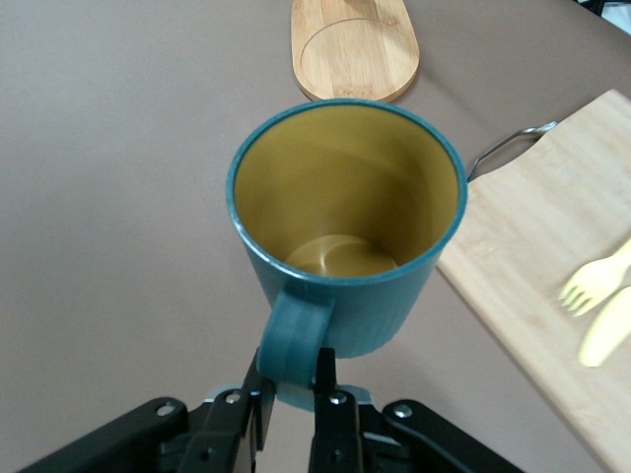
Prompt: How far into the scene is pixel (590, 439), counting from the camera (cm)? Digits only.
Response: 25.9

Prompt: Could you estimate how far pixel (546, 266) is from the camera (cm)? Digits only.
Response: 30.2

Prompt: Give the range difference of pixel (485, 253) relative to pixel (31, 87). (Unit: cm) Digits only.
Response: -15.7

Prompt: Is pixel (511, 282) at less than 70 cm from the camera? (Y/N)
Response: Y.

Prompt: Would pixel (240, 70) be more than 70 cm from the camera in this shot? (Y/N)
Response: N.

